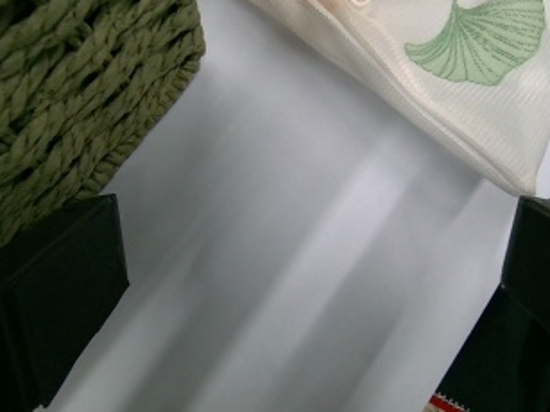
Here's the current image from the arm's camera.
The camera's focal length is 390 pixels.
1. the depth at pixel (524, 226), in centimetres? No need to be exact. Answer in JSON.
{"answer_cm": 8}
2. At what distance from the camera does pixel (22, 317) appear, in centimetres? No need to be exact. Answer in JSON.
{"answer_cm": 6}
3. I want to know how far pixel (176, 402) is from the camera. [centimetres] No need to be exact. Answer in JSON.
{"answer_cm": 11}
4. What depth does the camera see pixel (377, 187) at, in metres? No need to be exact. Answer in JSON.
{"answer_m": 0.13}
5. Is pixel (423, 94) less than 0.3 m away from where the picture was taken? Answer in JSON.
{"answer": true}
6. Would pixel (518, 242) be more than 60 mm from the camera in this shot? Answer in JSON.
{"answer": true}
